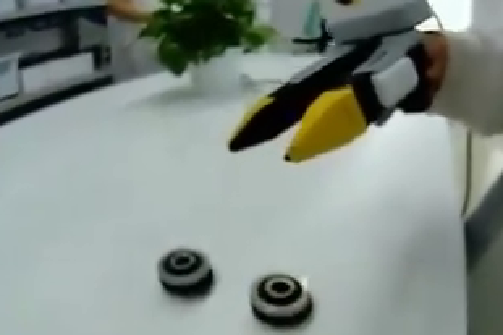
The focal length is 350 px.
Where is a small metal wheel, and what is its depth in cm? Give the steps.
Position in the image: (282, 301)
Endpoints: (251, 300), (311, 300)
Size in pixels = 311 − 251 = 60 px
Real size ≈ 4.0 cm
Depth = focal length × real size / size in pixels = 350 × 4.0 / 60 = 23.3 cm
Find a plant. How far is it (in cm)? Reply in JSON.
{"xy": [196, 26], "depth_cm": 75.5}
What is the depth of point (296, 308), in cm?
21.6
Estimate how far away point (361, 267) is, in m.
0.278
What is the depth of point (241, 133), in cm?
22.6
